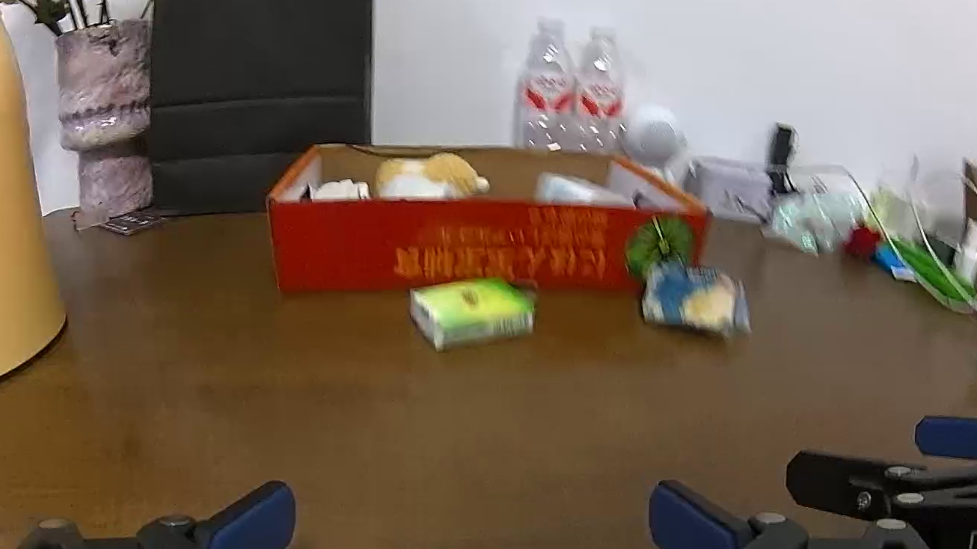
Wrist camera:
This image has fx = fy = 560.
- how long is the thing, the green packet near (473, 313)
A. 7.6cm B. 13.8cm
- A.
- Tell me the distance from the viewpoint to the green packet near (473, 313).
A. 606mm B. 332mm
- B.
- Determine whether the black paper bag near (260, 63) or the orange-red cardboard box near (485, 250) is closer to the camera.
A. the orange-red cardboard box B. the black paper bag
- A.
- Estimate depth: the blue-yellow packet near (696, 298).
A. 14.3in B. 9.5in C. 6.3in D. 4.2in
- A.
